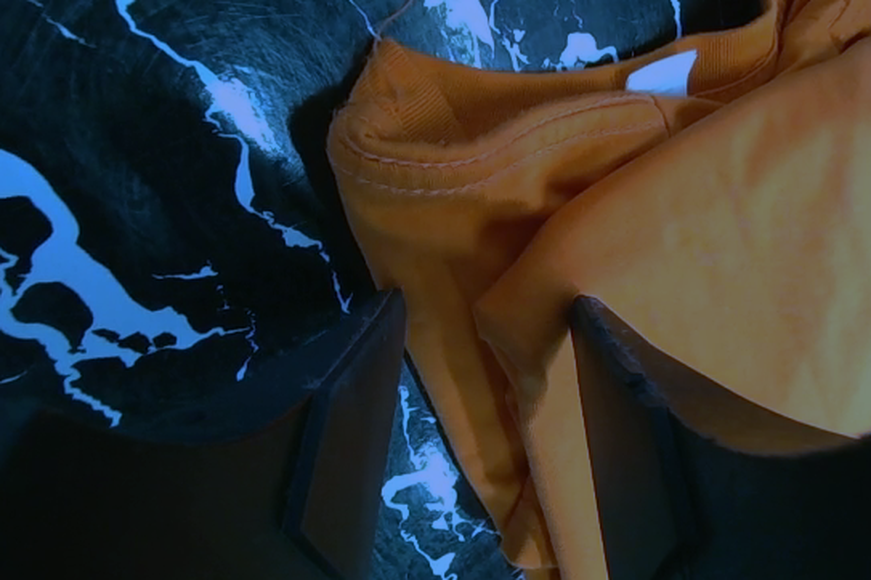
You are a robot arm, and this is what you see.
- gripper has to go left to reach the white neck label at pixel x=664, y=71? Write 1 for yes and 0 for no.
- 0
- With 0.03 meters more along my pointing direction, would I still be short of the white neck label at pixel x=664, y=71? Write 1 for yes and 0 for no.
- 1
